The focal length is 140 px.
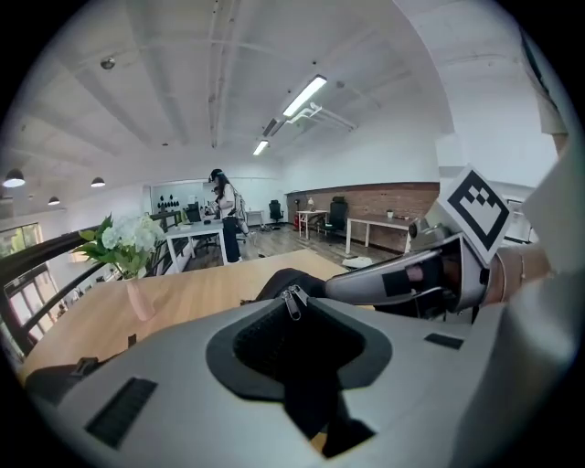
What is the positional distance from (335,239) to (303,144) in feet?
10.446

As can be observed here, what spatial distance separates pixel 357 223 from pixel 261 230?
10.691 ft

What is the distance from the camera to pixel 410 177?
1857mm

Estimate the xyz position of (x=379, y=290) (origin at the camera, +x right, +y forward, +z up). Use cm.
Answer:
(7.0, 9.5, -4.7)

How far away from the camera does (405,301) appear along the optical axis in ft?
0.271

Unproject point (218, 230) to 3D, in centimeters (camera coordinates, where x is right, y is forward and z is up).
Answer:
(-99.2, 172.7, 1.2)

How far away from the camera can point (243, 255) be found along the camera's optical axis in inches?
106.64

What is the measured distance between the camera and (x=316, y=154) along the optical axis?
369.1 cm

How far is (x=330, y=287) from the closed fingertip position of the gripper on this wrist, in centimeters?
3.3

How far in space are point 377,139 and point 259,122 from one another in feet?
10.220

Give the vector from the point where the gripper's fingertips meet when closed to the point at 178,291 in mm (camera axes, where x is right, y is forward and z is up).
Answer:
(-410, 272, -157)

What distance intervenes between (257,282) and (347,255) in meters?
2.494

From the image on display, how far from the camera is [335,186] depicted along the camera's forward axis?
11.177 ft

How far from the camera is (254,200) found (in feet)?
17.563

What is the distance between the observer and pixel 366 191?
272.2 cm

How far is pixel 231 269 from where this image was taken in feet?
1.872

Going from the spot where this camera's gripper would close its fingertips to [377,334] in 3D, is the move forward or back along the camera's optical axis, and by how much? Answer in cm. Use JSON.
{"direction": "back", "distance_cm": 6.1}

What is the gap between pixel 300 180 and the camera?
458.7 cm

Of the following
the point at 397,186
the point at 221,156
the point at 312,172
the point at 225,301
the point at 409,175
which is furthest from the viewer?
the point at 221,156

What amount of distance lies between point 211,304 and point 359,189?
10.779 feet

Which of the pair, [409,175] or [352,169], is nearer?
[409,175]

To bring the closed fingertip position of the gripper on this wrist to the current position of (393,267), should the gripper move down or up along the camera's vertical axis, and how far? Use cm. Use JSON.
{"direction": "up", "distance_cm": 2.6}

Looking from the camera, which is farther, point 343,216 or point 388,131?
point 343,216

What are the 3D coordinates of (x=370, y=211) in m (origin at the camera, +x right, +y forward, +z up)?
(1.699, 2.754, 0.439)

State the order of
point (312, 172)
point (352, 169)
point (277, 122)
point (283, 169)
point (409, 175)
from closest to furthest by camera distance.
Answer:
point (409, 175)
point (277, 122)
point (352, 169)
point (312, 172)
point (283, 169)

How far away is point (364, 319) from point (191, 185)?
19.819 feet
